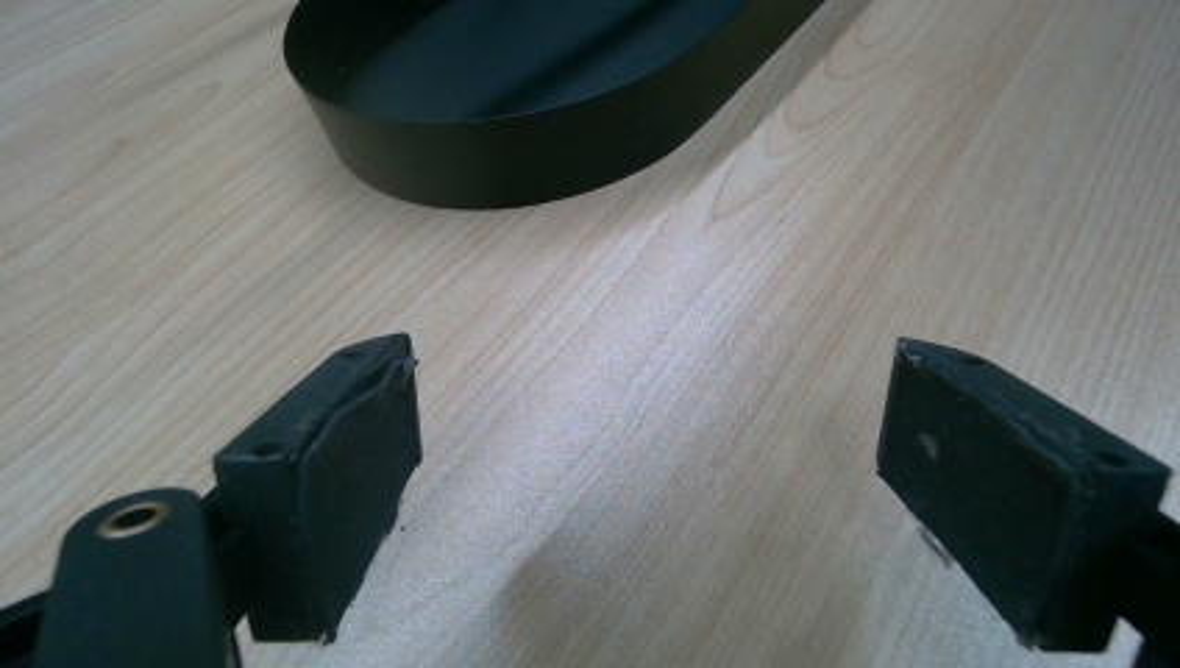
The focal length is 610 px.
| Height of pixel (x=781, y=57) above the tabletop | 0 cm |
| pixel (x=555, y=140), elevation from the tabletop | 2 cm |
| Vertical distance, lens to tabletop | 12 cm |
